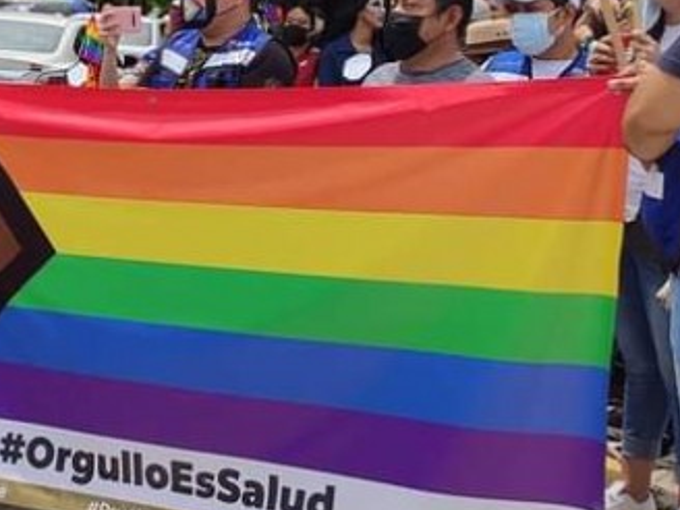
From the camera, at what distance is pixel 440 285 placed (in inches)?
158

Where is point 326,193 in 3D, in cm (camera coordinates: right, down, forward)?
(-4, -17, 416)

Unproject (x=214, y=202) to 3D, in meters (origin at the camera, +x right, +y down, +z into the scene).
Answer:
(-0.36, -0.15, 4.33)

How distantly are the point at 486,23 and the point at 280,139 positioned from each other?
2487mm

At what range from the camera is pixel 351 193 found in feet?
13.5

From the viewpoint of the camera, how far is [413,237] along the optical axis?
13.3 feet

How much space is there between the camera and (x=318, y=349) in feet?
13.7

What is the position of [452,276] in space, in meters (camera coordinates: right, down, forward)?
(0.29, 0.06, 3.99)

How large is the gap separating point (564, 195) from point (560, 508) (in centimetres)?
77

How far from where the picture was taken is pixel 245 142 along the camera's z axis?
14.0 ft

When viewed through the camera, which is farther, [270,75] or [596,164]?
[270,75]

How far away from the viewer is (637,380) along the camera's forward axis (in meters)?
4.91

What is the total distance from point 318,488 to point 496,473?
50cm

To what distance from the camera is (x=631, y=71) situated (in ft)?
12.4

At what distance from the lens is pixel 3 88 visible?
4.73 m

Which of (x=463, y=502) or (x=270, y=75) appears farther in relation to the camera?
(x=270, y=75)

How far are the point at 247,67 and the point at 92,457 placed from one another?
1.44 meters

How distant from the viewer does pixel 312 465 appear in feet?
13.7

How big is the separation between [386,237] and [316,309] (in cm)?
29

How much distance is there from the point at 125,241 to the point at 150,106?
1.33 feet

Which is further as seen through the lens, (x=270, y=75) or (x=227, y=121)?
(x=270, y=75)
